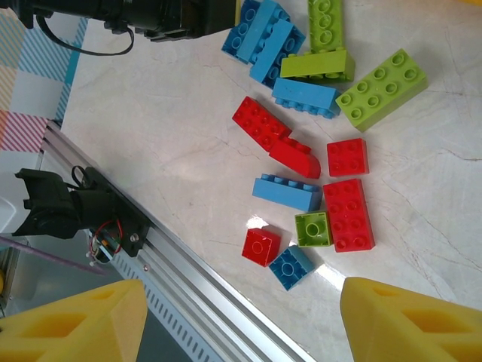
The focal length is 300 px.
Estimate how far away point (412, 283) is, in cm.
25.3
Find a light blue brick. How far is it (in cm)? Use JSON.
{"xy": [283, 191], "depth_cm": 29.0}
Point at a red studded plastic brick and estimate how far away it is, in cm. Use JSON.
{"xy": [352, 234], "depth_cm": 26.5}
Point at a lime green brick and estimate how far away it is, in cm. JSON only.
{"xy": [399, 79], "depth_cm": 23.5}
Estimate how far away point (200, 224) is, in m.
0.393
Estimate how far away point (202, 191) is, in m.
0.392
